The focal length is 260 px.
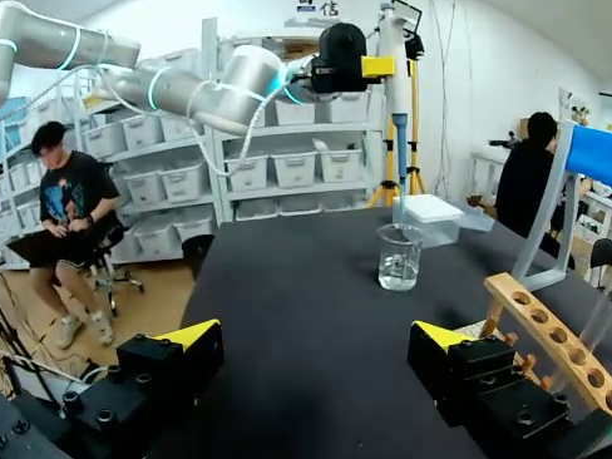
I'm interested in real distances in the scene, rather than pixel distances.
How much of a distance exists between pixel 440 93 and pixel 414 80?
0.640m

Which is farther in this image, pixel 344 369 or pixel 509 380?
pixel 344 369

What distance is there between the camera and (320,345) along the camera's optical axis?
28.0cm

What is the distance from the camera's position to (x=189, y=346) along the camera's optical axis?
0.078 m

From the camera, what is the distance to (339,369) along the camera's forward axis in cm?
24.7

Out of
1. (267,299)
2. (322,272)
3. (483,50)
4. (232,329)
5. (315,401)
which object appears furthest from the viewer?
(483,50)

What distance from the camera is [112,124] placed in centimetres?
140.9

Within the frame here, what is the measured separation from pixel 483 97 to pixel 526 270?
2816 millimetres

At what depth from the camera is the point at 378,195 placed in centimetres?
176.8

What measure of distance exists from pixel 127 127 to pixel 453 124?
2.836 m

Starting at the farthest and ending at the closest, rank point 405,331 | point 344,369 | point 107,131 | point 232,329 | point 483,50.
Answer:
point 483,50 > point 107,131 > point 232,329 > point 405,331 > point 344,369

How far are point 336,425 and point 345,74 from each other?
1.336 feet

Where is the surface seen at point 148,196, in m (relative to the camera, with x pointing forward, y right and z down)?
(1.659, -1.136, -0.240)

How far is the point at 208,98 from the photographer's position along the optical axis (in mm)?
424

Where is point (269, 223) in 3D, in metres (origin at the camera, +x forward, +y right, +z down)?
(0.628, -0.088, -0.014)

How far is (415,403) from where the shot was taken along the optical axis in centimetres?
19.4

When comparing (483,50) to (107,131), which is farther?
(483,50)

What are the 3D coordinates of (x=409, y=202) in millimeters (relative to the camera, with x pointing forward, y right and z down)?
(508, 209, -55)

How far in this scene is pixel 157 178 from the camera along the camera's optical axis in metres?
1.609

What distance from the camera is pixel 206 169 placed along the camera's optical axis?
1774 mm

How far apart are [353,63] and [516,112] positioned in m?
3.288

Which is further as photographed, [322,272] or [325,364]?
[322,272]

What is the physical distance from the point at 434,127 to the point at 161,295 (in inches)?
105.94
